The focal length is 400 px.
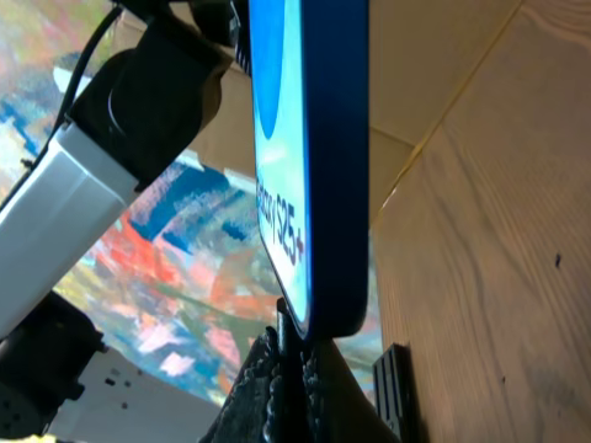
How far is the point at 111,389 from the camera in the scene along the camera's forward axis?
0.321m

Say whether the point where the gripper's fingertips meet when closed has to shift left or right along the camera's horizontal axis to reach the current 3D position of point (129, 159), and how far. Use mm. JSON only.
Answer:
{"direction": "left", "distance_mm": 90}

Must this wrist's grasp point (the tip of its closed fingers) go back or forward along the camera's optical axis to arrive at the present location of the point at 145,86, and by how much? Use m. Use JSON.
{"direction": "forward", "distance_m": 0.110}

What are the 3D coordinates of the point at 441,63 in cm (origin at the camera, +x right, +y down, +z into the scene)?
(24.2, -26.3, 67.0)

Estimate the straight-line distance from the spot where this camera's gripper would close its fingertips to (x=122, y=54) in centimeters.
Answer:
18.9

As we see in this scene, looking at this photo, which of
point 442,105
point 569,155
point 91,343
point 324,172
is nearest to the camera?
point 324,172

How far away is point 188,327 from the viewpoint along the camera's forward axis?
3.934 feet

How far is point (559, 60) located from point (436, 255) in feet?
0.902

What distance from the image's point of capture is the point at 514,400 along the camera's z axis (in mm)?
354

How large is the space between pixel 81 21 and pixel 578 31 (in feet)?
2.517

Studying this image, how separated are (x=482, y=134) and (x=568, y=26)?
0.505 ft

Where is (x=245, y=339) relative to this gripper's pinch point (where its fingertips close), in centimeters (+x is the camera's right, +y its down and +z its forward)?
(-14.7, 32.0, 110.7)

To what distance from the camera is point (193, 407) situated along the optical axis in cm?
34.9

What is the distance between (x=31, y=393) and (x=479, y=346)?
405mm

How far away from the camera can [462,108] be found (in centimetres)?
66.0

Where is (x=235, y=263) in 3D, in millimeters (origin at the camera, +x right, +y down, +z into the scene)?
(-154, 109, 1026)

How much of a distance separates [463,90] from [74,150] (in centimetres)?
64.4

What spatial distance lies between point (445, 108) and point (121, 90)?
0.636 meters

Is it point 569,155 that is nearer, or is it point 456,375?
point 569,155

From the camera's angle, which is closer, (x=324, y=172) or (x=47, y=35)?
(x=324, y=172)

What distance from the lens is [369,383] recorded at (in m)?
1.228

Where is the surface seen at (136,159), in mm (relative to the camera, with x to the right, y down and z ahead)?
(-90, -35, 222)

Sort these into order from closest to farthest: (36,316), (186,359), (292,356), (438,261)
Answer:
(292,356)
(36,316)
(438,261)
(186,359)

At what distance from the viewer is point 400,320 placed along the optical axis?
0.597 m

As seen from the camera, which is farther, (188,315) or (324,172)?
(188,315)

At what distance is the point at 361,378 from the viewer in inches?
48.29

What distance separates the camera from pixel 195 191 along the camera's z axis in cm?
90.5
